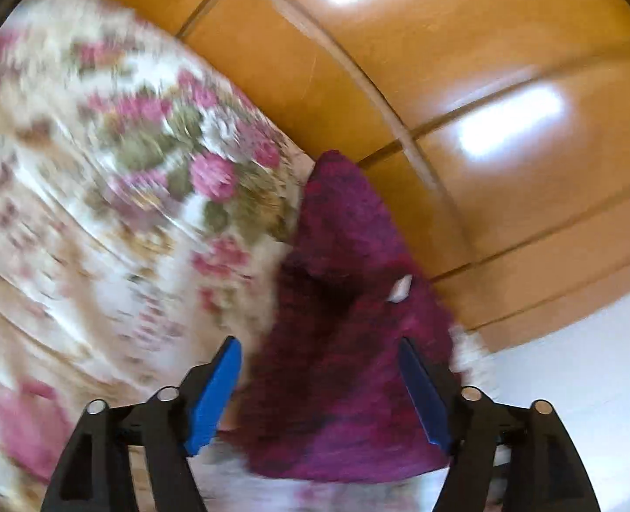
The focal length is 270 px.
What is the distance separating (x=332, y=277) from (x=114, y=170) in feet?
0.651

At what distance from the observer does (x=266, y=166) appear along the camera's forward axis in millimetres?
286

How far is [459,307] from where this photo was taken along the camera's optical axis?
0.776 meters

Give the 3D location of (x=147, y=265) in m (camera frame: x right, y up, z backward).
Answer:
(-0.112, -0.005, -0.154)

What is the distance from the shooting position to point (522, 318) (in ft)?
2.622

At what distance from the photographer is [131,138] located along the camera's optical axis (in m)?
0.168

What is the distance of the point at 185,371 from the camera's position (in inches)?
5.66

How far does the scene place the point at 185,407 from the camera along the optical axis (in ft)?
0.221

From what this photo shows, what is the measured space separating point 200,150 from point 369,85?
28.0 cm

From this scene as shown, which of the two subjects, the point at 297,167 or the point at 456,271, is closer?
the point at 297,167

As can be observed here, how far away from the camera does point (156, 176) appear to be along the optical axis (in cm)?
18.1

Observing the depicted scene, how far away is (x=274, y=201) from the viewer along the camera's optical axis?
0.275 metres

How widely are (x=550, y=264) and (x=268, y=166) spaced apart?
2.709 ft

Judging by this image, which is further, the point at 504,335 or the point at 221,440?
the point at 504,335

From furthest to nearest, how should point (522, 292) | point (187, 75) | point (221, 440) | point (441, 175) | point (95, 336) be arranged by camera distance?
point (522, 292) → point (441, 175) → point (187, 75) → point (221, 440) → point (95, 336)

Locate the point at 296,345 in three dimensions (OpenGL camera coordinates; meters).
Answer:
(-0.015, -0.070, -0.203)

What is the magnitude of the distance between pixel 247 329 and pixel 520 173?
0.564m

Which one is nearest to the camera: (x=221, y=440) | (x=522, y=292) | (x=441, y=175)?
(x=221, y=440)

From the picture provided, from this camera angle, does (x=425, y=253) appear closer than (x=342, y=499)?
No

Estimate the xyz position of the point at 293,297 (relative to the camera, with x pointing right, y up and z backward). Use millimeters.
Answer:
(-19, -36, -230)

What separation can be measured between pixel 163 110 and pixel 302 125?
0.842ft

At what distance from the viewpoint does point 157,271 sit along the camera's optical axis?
0.159 meters

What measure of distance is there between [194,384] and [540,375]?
1366 millimetres
